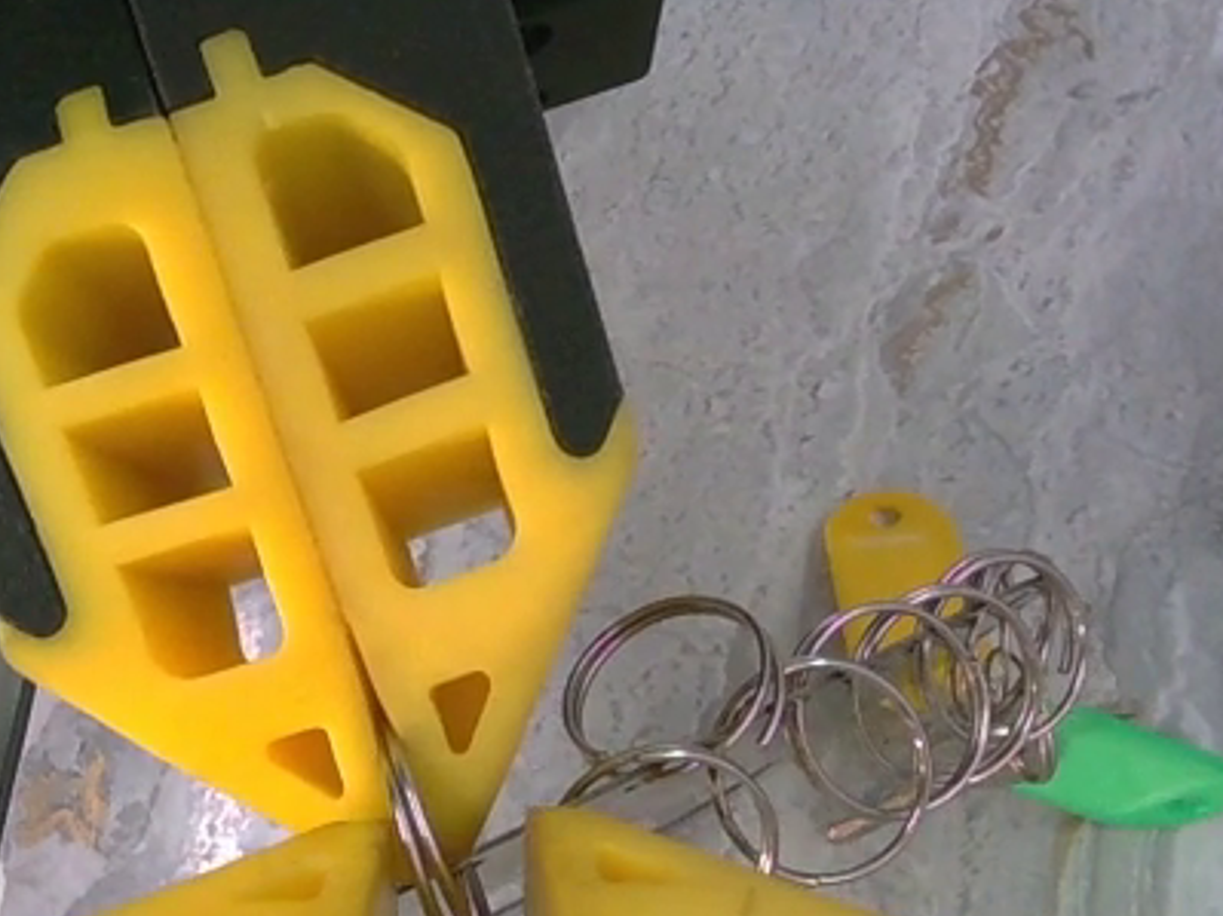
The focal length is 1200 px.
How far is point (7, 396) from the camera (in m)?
0.09
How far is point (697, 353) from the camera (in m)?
0.24
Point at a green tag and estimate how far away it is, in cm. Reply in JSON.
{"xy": [1126, 773], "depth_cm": 17.6}
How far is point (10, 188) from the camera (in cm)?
8.6
